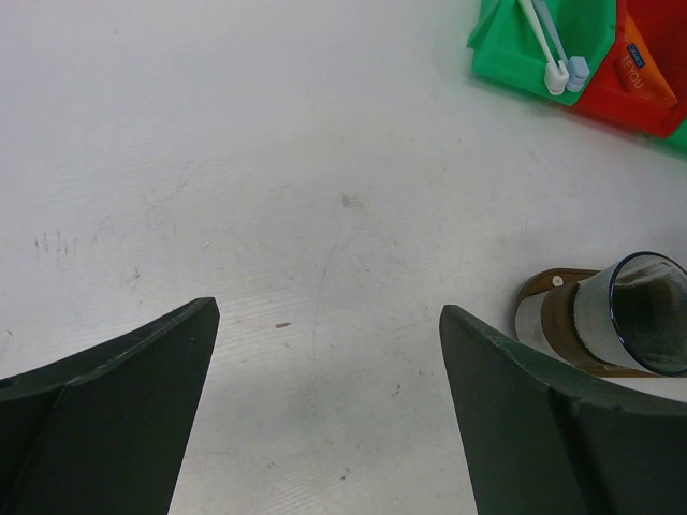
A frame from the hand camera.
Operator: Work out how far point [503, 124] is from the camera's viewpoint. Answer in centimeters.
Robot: Its depth is about 45.6cm.
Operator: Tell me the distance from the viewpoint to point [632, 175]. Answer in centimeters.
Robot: Roughly 48.0cm from the viewpoint.
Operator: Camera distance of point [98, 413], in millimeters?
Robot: It's roughly 79mm from the lens.
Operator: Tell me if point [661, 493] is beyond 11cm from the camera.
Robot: No
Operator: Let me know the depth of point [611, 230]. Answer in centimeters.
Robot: Depth: 45.5cm.
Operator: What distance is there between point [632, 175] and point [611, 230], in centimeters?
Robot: About 8.1cm apart.
